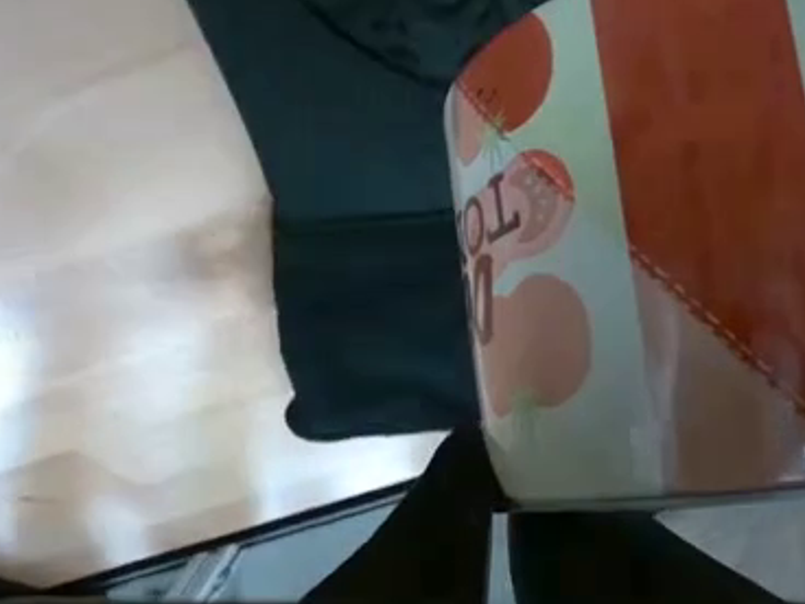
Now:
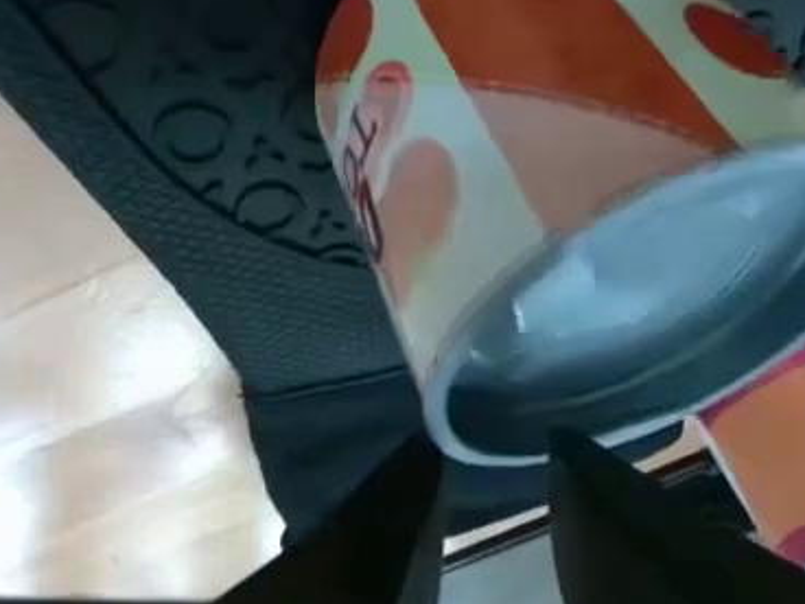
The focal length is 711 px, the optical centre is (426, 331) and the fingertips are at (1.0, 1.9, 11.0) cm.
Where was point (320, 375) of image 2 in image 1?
[356, 208]
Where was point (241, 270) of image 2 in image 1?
[298, 62]
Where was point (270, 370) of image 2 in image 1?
[306, 197]
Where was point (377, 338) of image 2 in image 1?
[420, 173]
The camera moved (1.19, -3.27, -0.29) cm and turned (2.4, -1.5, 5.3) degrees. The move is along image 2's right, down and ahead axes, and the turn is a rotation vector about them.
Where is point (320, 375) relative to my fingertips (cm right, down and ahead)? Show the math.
Same point in image 1: (356, 208)
Lens distortion: small
With the camera's turn undone = (356, 208) rotated by (-2.4, 1.5, -5.3) degrees = (366, 245)
Disparity in y = 245 - 375 = -130 px
Pixels from centre = 245 - 331 = -86 px
Depth = (focal length · move down - pixels from centre · move ahead) / disparity = (711 · (-3.27) - (-86) · (-0.29)) / (-130) = (-2324.97 - 24.94) / (-130) = -2349.91 / (-130) = 18.1 cm
Right of the camera = (x - centre x) · depth / focal length = (320 - 426) · 18.1 / 711 = -2.7 cm
Down from the camera = (y - centre y) · depth / focal length = (375 - 331) · 18.1 / 711 = 1.1 cm
From the fingertips = (right, down, depth) - fingertips = (-2.7, 1.1, 18.1) - (1.0, 1.9, 11.0) = (-3.7, -0.8, 7.1) cm
Would the fingertips close on that exact spot? no
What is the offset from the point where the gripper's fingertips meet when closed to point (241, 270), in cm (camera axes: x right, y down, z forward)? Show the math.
Same point in image 1: (298, 62)
Lens distortion: small
With the camera's turn undone = (298, 62) rotated by (-2.4, 1.5, -5.3) degrees = (296, 108)
Disparity in y = 108 - 270 = -162 px
Pixels from centre = 108 - 331 = -223 px
Depth = (focal length · move down - pixels from centre · move ahead) / disparity = (711 · (-3.27) - (-223) · (-0.29)) / (-162) = (-2324.97 - 64.67) / (-162) = -2389.64 / (-162) = 14.8 cm
Right of the camera = (x - centre x) · depth / focal length = (241 - 426) · 14.8 / 711 = -3.9 cm
Down from the camera = (y - centre y) · depth / focal length = (270 - 331) · 14.8 / 711 = -1.3 cm
From the fingertips = (right, down, depth) - fingertips = (-3.9, -1.3, 14.8) - (1.0, 1.9, 11.0) = (-4.9, -3.2, 3.8) cm
Would the fingertips close on that exact spot? no
